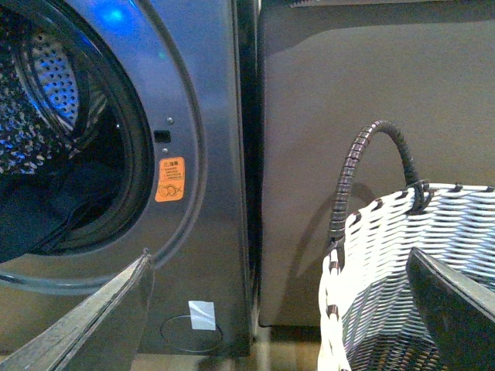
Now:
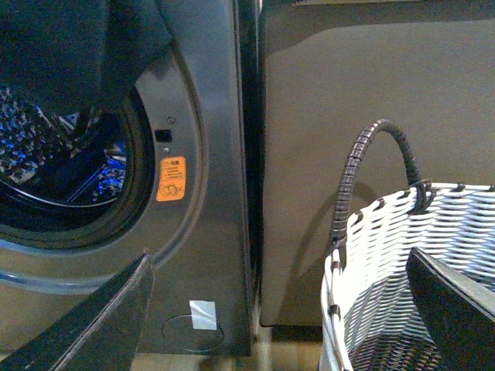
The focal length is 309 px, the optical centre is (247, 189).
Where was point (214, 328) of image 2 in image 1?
[213, 328]
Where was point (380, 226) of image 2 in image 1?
[378, 226]
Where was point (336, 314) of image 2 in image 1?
[334, 314]
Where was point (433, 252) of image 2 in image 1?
[431, 252]
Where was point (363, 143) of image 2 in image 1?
[361, 144]
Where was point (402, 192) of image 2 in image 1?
[400, 192]
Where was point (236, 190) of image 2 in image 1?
[235, 191]
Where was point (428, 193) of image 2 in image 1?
[425, 193]
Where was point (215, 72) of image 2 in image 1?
[214, 73]
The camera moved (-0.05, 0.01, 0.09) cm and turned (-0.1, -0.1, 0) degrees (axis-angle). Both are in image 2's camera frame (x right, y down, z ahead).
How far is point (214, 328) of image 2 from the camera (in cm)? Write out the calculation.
In image 1: (213, 328)
Lens distortion: small
Without the rotation = (213, 328) rotated by (0.1, 0.1, 0) degrees = (214, 327)
Parallax in y = 327 - 328 = -1 px, too small to triangulate
Estimated depth ≈ 49.4 cm
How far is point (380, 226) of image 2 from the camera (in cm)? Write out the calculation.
In image 1: (378, 226)
Lens distortion: small
Without the rotation = (378, 226) rotated by (0.1, 0.1, 0) degrees = (379, 225)
Parallax in x = 379 - 380 = -1 px, too small to triangulate
Estimated depth ≈ 28.9 cm
